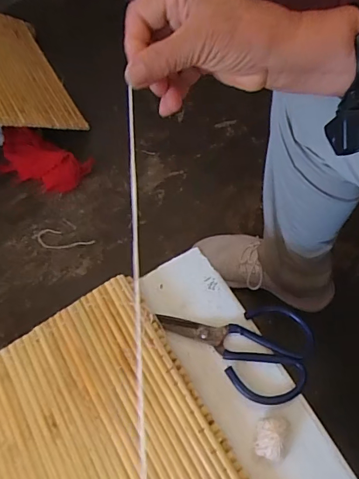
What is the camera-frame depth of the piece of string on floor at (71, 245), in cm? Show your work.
Edges: (37, 232), (92, 245)
Physical span parallel to the image plane ≈ 11.3 cm
Apparent span = √((92 − 37)² + (245 − 232)²) = 57 px
Focal length ≈ 410 px
Depth = focal length × physical span / apparent span = 410 × 11.3 / 57 = 81.3 cm
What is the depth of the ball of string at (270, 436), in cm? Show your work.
Edges: (272, 416), (272, 461)
Physical span parallel to the image plane ≈ 4.6 cm
Apparent span = 461 − 416 = 45 px
Depth = focal length × physical span / apparent span = 410 × 4.6 / 45 = 41.9 cm
